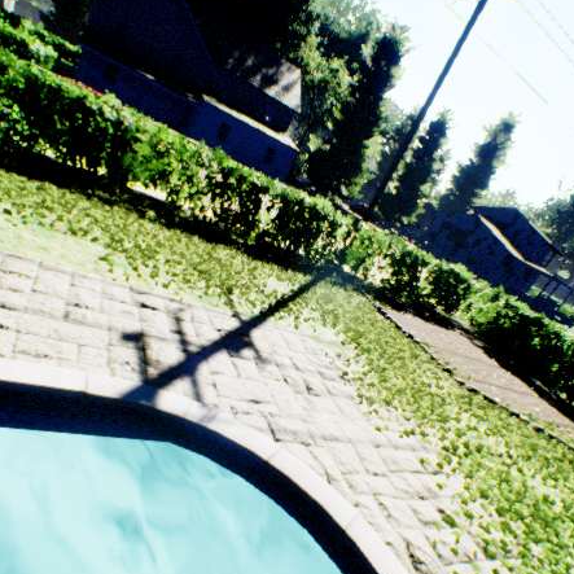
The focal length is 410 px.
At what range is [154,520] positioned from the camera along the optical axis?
14.1 ft

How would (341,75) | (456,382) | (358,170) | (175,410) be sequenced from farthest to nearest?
(341,75) > (358,170) > (456,382) > (175,410)

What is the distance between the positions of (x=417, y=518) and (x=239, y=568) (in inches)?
77.3

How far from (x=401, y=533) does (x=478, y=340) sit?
12.7 meters

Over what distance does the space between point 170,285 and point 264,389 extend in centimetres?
262

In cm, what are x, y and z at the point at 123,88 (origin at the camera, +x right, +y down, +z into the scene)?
(-1514, -1811, 4104)

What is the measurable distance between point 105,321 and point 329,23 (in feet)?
273

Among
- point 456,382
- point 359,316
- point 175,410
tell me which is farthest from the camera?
point 359,316

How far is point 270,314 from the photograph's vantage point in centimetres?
758

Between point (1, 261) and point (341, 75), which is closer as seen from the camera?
point (1, 261)

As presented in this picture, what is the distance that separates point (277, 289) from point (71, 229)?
415cm

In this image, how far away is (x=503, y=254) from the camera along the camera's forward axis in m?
50.0

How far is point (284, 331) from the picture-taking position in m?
7.12

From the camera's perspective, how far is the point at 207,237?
10391 millimetres

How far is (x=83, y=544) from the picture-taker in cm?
435

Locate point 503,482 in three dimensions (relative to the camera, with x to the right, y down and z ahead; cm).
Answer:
(309, 280, 561)

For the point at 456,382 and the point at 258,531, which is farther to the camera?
the point at 456,382

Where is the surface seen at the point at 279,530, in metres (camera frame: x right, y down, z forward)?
(-0.07, 2.42, 3.86)

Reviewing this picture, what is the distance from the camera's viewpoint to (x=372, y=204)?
14.6m

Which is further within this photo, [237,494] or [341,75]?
[341,75]

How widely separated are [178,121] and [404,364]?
1647 inches

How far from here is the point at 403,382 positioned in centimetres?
721

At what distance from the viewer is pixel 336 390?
5911 mm
